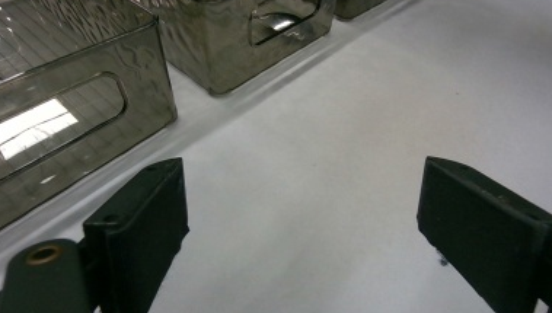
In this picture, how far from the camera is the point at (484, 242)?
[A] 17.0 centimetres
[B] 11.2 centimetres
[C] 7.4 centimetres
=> [C] 7.4 centimetres
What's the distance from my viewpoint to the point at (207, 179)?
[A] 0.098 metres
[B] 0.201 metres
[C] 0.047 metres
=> [B] 0.201 metres
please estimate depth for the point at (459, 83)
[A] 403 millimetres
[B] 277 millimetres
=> [B] 277 millimetres
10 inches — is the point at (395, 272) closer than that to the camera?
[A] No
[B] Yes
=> [B] Yes
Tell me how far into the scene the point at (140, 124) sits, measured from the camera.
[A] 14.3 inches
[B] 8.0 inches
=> [B] 8.0 inches
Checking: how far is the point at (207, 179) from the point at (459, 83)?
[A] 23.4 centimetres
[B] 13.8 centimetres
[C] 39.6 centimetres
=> [A] 23.4 centimetres
